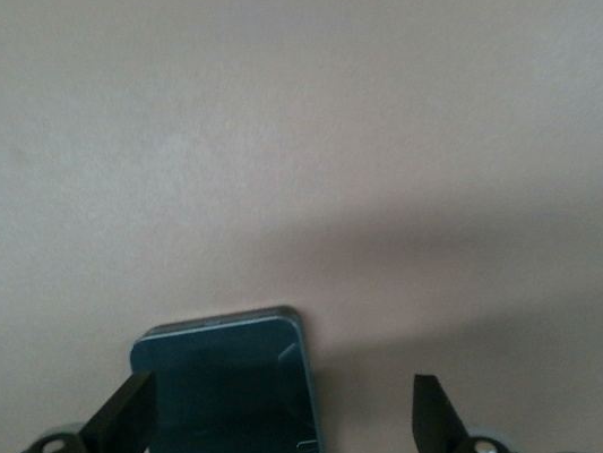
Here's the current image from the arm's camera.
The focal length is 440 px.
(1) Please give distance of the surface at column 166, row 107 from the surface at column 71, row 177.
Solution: My estimate is 5 centimetres.
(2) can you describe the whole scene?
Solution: the view is mostly a plain, pale beige-grey surface with soft shadows on the right. a dark, shiny rectangular object with rounded corners sticks up from the bottom edge, looking like a phone. black gripper fingers poke in on either side of it.
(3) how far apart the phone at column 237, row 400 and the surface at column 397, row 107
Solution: They're about 14 centimetres apart.
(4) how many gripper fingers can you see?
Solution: two
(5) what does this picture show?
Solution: a dark, glossy, phone-like object with rounded corners lies on a plain beige-grey surface, with two black gripper fingers at the bottom edge.
